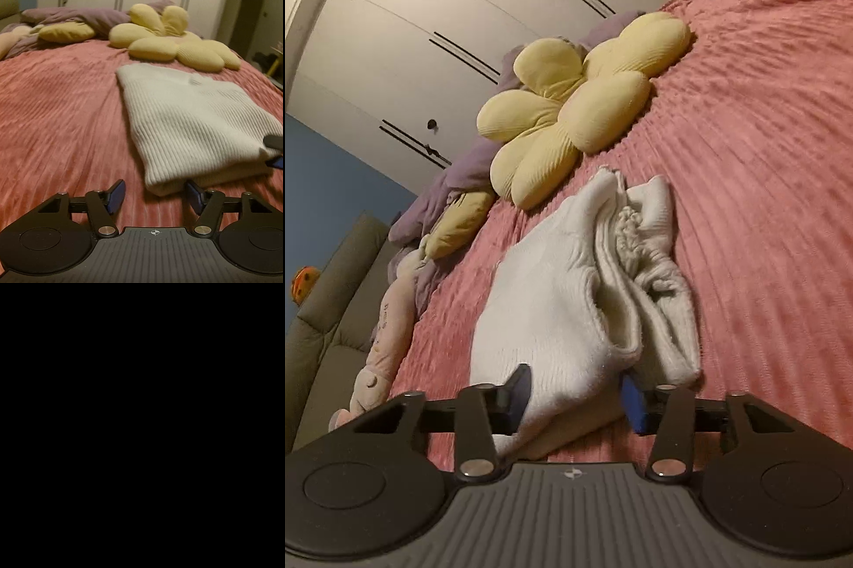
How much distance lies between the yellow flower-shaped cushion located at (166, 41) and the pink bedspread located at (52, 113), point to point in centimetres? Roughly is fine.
roughly 42 cm

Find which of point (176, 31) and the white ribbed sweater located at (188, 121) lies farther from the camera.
point (176, 31)

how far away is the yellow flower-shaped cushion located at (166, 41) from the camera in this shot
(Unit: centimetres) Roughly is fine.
roughly 45 cm

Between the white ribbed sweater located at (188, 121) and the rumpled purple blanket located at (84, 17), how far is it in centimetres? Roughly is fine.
roughly 78 cm

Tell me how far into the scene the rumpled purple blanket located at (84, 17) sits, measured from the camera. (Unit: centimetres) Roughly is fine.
roughly 58 cm

